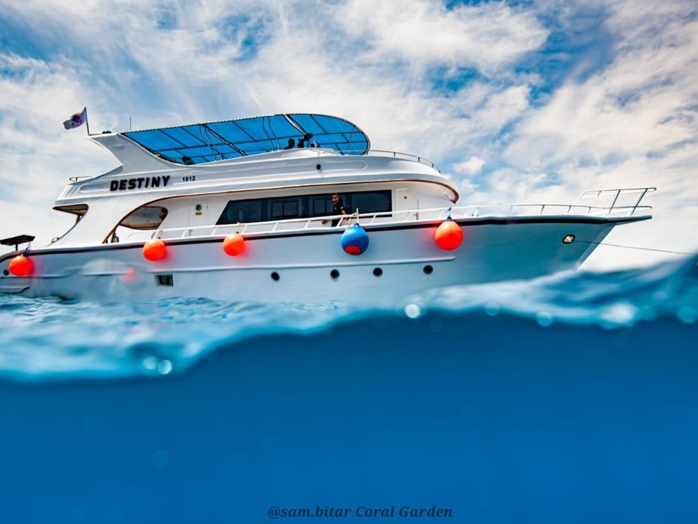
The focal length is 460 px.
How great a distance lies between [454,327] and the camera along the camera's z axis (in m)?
9.06

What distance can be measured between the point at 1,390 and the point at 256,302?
5.21 m

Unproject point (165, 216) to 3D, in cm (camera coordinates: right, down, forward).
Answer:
(-542, -135, 1379)

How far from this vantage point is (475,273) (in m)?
10.3

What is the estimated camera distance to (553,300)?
881 cm

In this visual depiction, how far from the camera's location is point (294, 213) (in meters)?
12.6

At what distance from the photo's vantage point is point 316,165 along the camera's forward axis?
1255 centimetres

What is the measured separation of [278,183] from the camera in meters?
12.6

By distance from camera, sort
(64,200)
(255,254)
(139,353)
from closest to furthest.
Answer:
(139,353), (255,254), (64,200)

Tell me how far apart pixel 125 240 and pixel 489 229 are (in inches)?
394

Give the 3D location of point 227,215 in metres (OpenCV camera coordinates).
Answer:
(-3.44, -1.32, 13.20)

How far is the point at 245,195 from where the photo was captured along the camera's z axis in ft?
42.7

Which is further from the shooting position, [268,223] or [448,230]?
[268,223]

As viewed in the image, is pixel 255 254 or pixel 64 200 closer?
pixel 255 254

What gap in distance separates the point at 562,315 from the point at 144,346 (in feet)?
25.8

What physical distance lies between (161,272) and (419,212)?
687 centimetres

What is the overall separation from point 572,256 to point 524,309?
8.44 feet

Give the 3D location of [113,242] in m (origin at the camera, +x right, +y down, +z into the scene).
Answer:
(-6.97, -0.59, 13.90)

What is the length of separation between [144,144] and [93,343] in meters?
7.31

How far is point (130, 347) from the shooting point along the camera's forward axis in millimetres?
8918

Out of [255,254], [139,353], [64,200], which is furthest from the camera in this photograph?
[64,200]

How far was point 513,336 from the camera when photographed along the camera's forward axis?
8953mm

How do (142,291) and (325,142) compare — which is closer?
(142,291)
